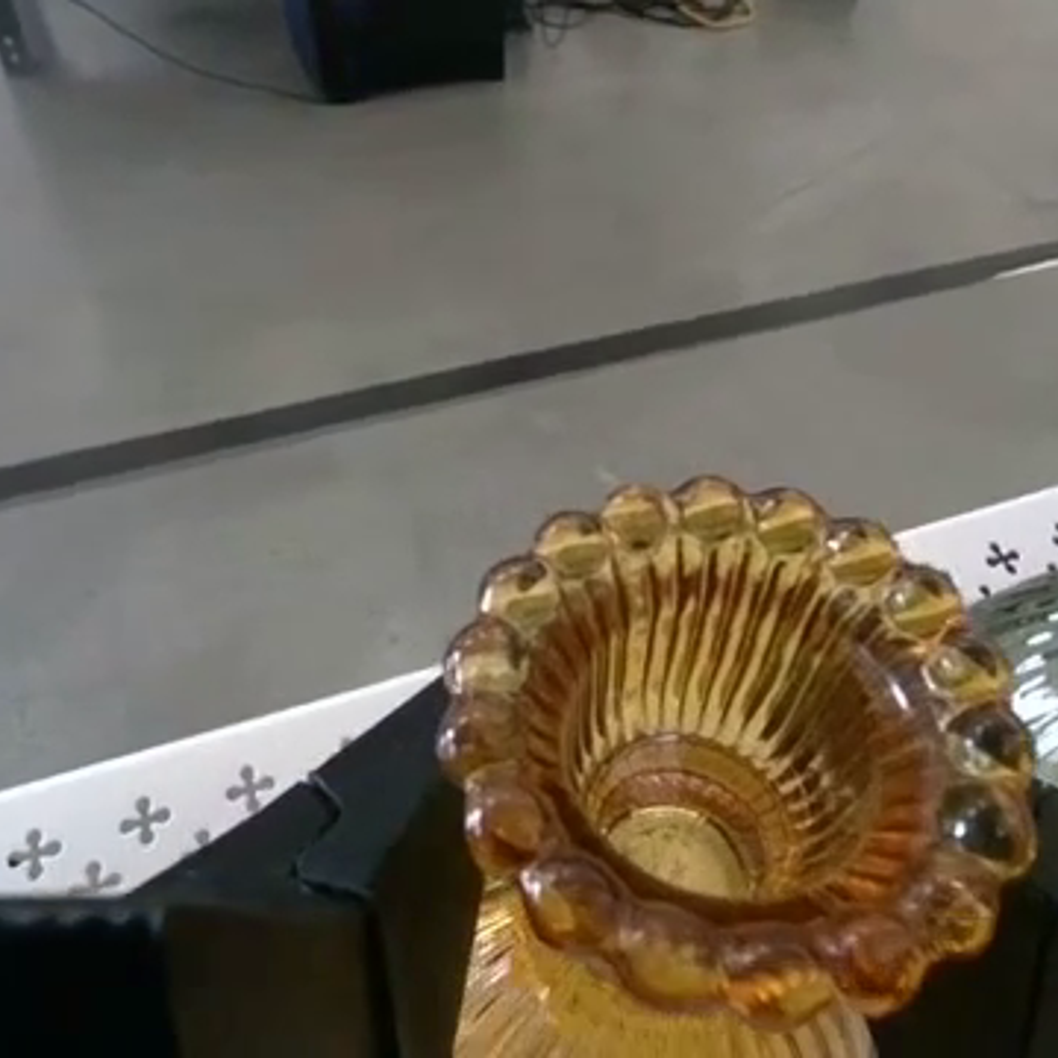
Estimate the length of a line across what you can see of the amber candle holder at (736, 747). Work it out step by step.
Real size ≈ 4.6 cm
Edges: (448, 768), (1030, 768)
Size in the image = 1030 − 448 = 582 px
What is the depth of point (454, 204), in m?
1.974
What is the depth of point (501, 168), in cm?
205.7
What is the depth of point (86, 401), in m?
1.594
